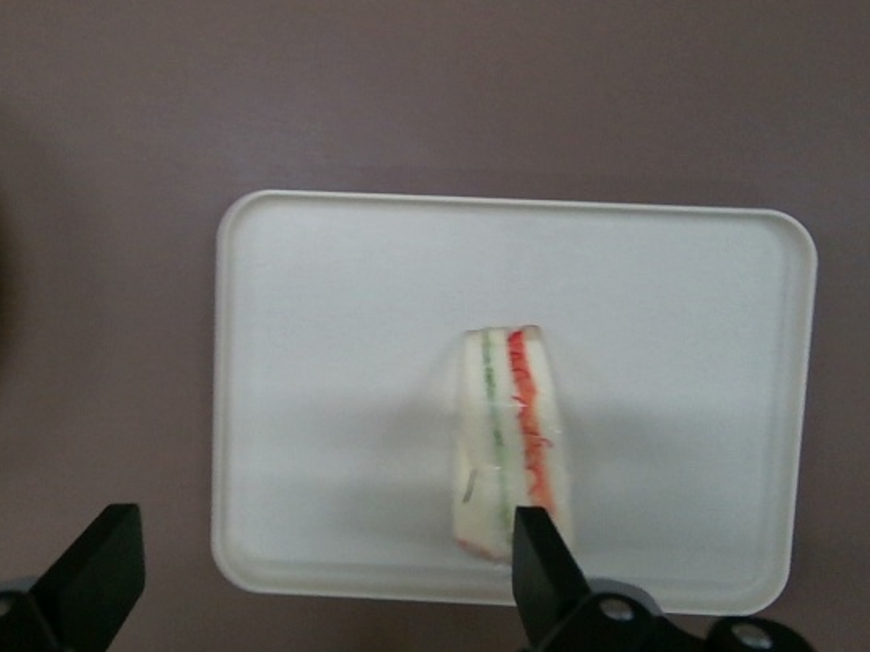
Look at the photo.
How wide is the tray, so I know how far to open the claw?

26.8 cm

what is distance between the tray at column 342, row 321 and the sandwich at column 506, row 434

12.6 cm

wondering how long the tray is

38.2 cm

